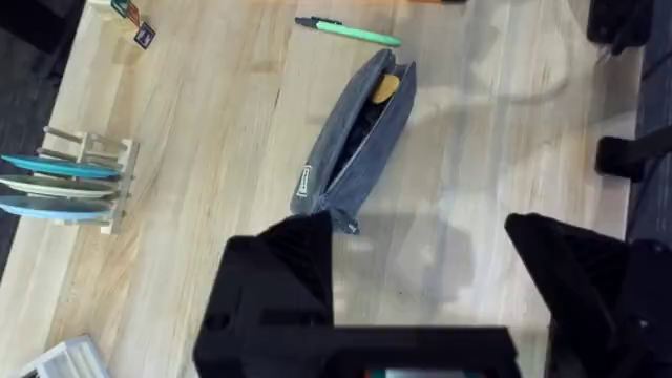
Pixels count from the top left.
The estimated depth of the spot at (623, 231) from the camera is 45.2 cm.
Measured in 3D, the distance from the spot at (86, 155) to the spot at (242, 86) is 22.7 cm.
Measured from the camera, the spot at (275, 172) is 49.9 cm away.
